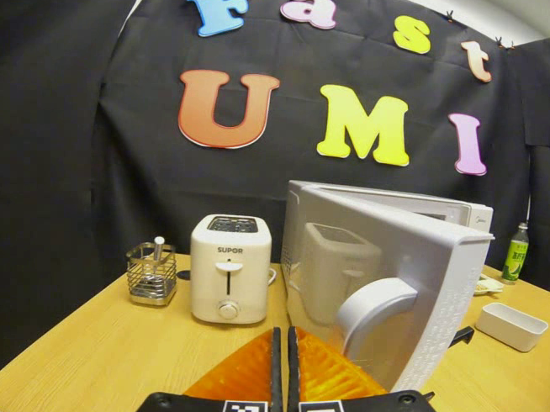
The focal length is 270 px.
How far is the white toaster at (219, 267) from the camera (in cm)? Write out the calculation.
Real span ≈ 11.1 cm
Opposite edges: (191, 266), (269, 271)
Span in the image = √((269 - 191)² + (271 - 266)²) = 78 px
Depth = focal length × real span / span in the image = 270 × 11.1 / 78 = 38.4 cm
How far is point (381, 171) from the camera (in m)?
0.84
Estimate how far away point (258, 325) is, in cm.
39.0
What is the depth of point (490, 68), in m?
0.83
